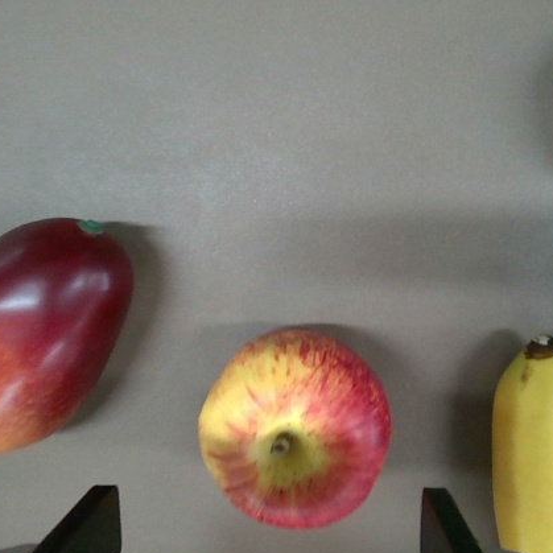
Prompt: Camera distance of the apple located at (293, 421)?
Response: 18.0 centimetres or so.

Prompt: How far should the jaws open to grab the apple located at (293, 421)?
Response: 6.7 centimetres or so.

